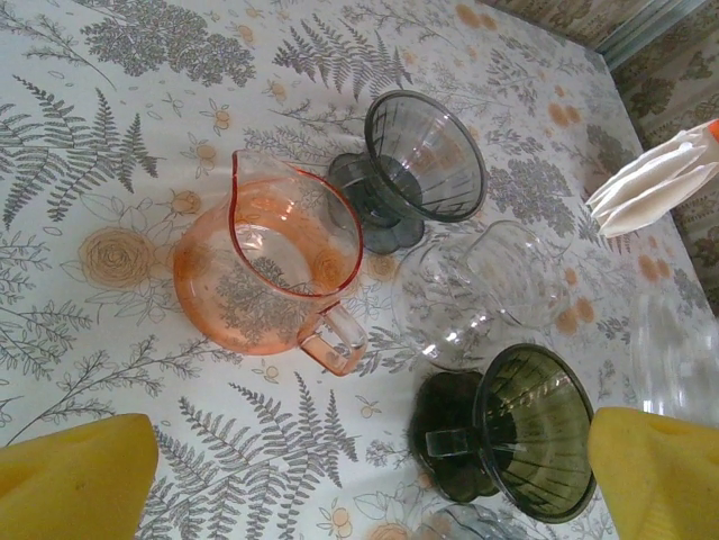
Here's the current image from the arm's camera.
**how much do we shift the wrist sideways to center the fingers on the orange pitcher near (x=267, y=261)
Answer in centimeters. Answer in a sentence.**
Compared with the fingertips, the orange pitcher near (x=267, y=261) sits off to the side by 6.9 cm to the left.

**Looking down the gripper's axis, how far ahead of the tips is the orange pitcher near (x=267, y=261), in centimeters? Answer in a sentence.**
The approach depth from the fingertips to the orange pitcher near (x=267, y=261) is about 20.9 cm.

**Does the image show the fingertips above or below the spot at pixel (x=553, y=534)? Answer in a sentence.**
In the image, the fingertips are above the spot at pixel (x=553, y=534).

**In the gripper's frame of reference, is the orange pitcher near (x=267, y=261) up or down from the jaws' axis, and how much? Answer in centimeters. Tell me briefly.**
Move 5.6 cm down.

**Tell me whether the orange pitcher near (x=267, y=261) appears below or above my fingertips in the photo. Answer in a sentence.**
The orange pitcher near (x=267, y=261) appears above the fingertips in the photo.

